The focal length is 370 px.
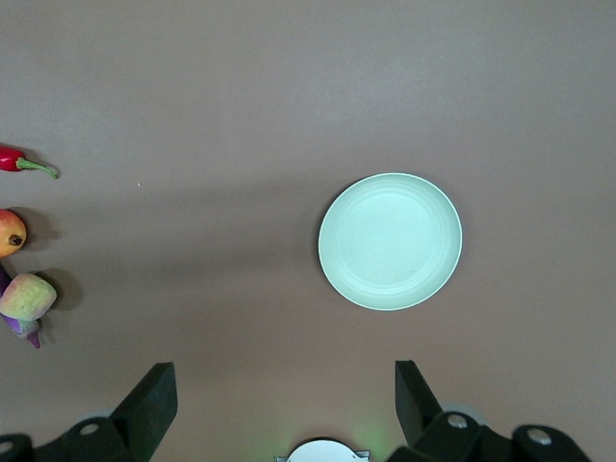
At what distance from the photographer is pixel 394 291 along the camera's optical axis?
61.3cm

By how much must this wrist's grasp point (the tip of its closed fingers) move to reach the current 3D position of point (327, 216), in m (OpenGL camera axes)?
(0.038, 0.085, -0.414)

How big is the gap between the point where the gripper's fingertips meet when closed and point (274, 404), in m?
0.585

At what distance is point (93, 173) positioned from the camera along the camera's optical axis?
58.2 cm

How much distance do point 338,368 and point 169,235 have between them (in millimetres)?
371

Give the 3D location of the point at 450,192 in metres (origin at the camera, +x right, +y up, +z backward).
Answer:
(0.219, 0.063, -0.580)

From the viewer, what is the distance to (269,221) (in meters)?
0.597

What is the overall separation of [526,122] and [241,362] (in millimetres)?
606

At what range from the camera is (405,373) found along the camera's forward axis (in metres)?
0.135

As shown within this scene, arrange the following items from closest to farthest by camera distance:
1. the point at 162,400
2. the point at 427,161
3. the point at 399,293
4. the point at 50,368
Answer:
1. the point at 162,400
2. the point at 427,161
3. the point at 399,293
4. the point at 50,368

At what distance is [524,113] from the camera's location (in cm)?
54.8

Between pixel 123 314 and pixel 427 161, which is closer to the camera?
pixel 427 161

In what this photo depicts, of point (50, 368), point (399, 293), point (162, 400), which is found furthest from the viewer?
point (50, 368)

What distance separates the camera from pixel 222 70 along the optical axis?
54.0 cm

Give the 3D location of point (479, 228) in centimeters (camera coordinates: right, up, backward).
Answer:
(27.1, 0.6, -59.4)

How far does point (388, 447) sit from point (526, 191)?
1.730 feet

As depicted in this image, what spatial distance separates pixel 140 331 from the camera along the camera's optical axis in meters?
0.652

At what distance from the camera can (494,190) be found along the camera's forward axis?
57.8 centimetres

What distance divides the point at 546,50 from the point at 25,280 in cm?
85.9

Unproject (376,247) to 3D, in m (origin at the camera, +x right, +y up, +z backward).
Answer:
(0.107, -0.025, -0.599)

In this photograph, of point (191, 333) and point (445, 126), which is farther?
point (191, 333)

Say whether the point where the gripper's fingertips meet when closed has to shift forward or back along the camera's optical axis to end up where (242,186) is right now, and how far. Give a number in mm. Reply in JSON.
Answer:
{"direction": "forward", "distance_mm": 420}

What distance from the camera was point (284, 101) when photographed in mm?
550

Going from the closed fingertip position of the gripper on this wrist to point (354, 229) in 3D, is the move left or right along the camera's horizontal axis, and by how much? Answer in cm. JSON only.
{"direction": "right", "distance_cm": 8.1}

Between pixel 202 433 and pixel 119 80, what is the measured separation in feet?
2.079

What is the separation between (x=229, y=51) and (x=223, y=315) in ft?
1.374

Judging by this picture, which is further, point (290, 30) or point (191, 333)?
point (191, 333)
